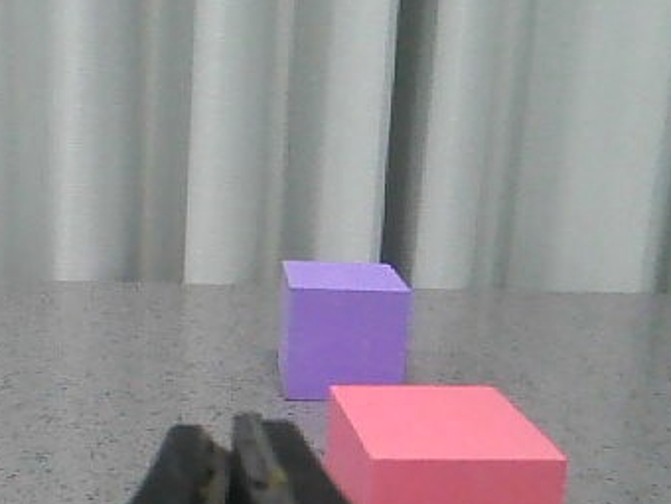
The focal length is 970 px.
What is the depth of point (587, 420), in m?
0.48
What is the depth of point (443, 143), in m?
0.72
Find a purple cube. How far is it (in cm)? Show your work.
Location: (344, 329)
Endpoints: (281, 330), (408, 334)
Size in the image = √((408 - 281)² + (334 - 330)²) = 127 px
Physical size ≈ 6.4 cm
Distance = focal length · physical size / size in the image = 970 · 6.4 / 127 = 48.9 cm
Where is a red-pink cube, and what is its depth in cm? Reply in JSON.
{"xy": [447, 503], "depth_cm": 29.1}
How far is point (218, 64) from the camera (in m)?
0.68
